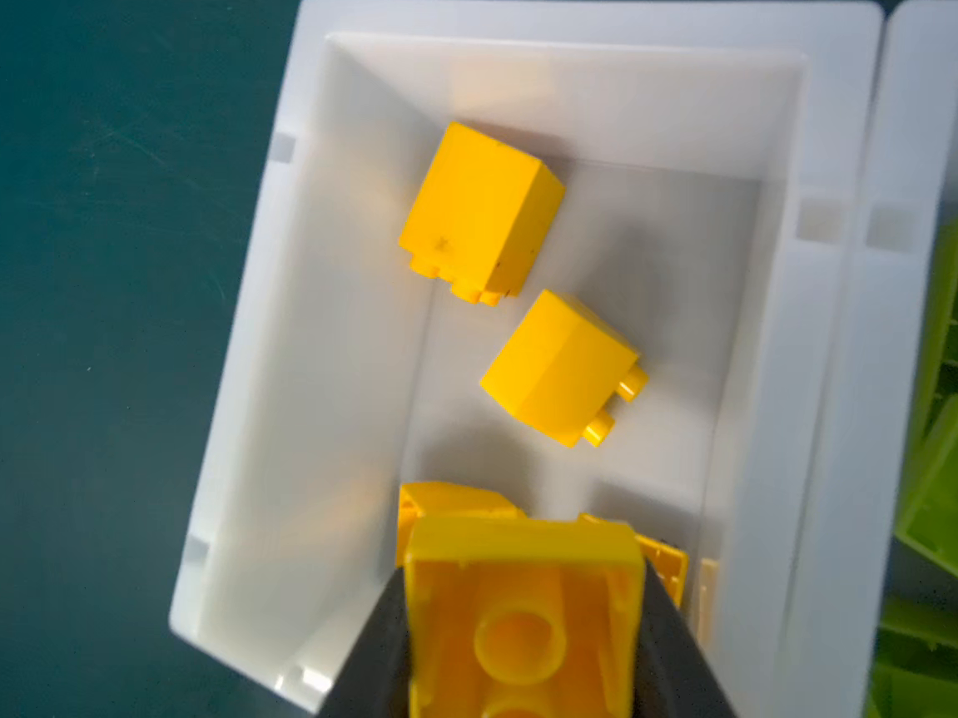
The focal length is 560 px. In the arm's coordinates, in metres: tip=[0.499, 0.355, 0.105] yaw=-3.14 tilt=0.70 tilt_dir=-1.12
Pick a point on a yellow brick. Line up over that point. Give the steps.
Yellow brick: pixel (520, 675)
Spot straight below the gripper: (520, 616)
Error right in the image ≈ 0.007 m
Error up in the image ≈ 0.002 m
Image right, in the arm's axes = (cos(yaw), sin(yaw)) = (cos(-3.14), sin(-3.14)) = (-1.000, -0.002)
Image up, in the arm's axes = (-sin(yaw), cos(yaw)) = (0.002, -1.000)
Move = error right * image right + error up * image up = 0.007 * (-1.000, -0.002) + 0.002 * (0.002, -1.000) = (-0.007, -0.002) m
Target = tip + move = (0.499, 0.355) + (-0.007, -0.002) = (0.492, 0.353) m
Length of the move = sqrt((-0.007)^2 + (-0.002)^2) = 0.007 m
Lined up to begin with (within 0.02 m)? 0.007 < 0.02, so yes
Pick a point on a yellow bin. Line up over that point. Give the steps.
Yellow bin: pixel (558, 14)
Spot straight below the gripper: (520, 616)
Error right in the image ≈ 0.005 m
Error up in the image ≈ 0.110 m
Image right, in the arm's axes = (cos(yaw), sin(yaw)) = (cos(-3.14), sin(-3.14)) = (-1.000, -0.002)
Image up, in the arm's axes = (-sin(yaw), cos(yaw)) = (0.002, -1.000)
Move = error right * image right + error up * image up = 0.005 * (-1.000, -0.002) + 0.110 * (0.002, -1.000) = (-0.005, -0.110) m
Target = tip + move = (0.499, 0.355) + (-0.005, -0.110) = (0.494, 0.245) m
Length of the move = sqrt((-0.005)^2 + (-0.110)^2) = 0.110 m
Lined up to begin with (within 0.02 m)? 0.110 >= 0.02, so no
